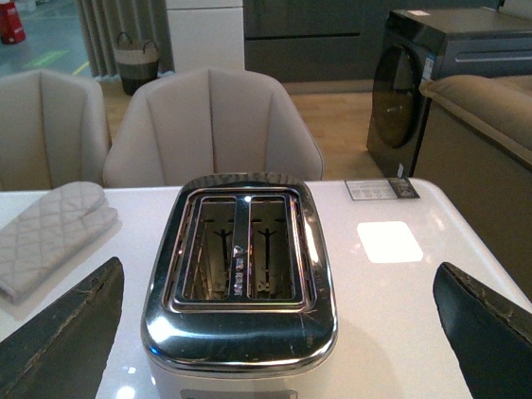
Is the tool tip left of the toaster located at 239,317? Reply YES or NO.
NO

Along the approach direction, how far must the gripper still advance to reach the toaster located at 239,317? A rough figure will do. Answer in a sentence.
The along-axis distance from the fingertips to the toaster located at 239,317 works out to 12 cm.

